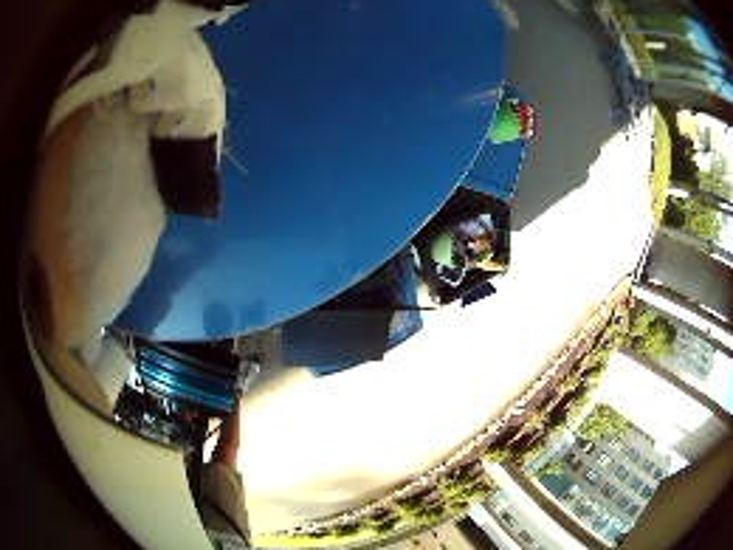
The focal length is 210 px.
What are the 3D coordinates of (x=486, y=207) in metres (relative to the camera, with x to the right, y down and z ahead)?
(0.565, -0.320, 0.881)

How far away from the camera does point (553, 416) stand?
133.05 inches

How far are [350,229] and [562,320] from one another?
400.4 cm

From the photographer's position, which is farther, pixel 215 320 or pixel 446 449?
pixel 446 449

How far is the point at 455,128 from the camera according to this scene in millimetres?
254

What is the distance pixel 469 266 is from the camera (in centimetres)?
100.8

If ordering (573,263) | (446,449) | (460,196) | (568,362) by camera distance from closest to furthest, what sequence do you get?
(460,196), (573,263), (446,449), (568,362)

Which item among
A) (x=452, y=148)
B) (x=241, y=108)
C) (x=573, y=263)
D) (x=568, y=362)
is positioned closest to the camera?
(x=241, y=108)

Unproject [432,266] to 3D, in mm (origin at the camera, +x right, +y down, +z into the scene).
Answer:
(286, -33, 899)

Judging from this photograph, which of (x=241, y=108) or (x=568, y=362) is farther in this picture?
(x=568, y=362)

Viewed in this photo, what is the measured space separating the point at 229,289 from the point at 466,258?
1006 millimetres

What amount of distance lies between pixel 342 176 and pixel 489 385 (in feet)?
10.037

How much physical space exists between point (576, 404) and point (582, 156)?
18.925 ft

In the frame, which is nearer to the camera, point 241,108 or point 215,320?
point 241,108

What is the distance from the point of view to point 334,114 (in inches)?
8.40

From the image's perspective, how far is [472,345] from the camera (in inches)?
72.25

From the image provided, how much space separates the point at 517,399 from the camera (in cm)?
308.6

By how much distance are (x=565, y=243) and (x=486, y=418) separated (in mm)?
3027

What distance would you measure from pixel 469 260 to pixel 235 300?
0.999 meters

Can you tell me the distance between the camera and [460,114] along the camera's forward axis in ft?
0.805

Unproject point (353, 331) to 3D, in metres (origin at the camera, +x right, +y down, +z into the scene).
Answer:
(-0.043, 0.179, 0.678)

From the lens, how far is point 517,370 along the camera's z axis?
100.15 inches

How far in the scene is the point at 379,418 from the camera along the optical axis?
174.0 cm
